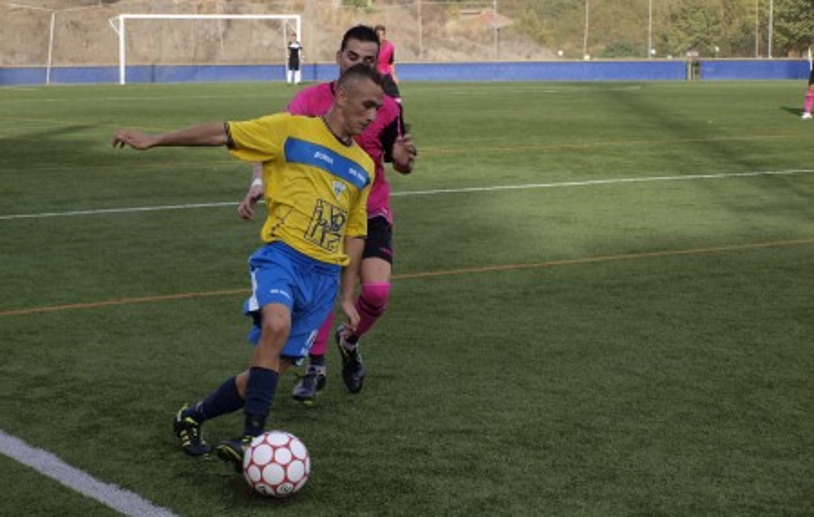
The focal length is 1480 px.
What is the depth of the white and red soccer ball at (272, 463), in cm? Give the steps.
Edges: (242, 463), (311, 463)
Actual size ≈ 23.6 cm
Size in the image = 311 − 242 = 69 px
Distance = focal length × actual size / size in the image = 1480 × 23.6 / 69 = 506.2 cm
